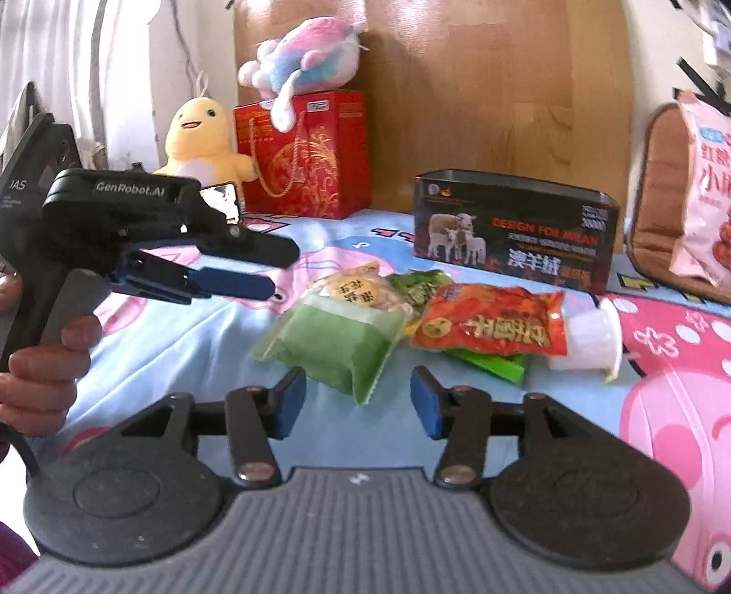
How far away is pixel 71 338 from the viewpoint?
0.418ft

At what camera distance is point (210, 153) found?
1.524 ft

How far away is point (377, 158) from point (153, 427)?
1.775ft

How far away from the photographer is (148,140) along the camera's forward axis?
651 mm

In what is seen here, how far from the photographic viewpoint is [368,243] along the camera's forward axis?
0.389 m

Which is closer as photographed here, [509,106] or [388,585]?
[388,585]

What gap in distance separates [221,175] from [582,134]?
21.02 inches

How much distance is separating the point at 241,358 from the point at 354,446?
0.332 feet

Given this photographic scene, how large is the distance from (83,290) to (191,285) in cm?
7.7

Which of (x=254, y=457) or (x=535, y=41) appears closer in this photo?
(x=254, y=457)

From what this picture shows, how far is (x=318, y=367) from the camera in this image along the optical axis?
184mm

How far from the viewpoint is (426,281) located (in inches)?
10.16

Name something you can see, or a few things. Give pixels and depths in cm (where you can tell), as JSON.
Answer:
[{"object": "white cup", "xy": [590, 336], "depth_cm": 15.8}, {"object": "pink snack bag", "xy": [704, 196]}, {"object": "green snack packet", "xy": [334, 345], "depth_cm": 18.2}, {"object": "red gift bag", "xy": [304, 155], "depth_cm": 47.6}, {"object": "red-orange packet", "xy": [491, 326], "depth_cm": 18.0}, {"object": "yellow peanut bag", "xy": [354, 289]}]

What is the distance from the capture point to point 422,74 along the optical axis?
1.417 ft

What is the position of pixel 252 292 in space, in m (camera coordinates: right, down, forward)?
(-0.068, -0.001, 0.220)

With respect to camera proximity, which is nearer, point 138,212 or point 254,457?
point 254,457

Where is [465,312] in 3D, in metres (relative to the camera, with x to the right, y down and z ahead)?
(0.065, 0.011, 0.195)

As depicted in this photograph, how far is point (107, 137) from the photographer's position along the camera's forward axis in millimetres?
780
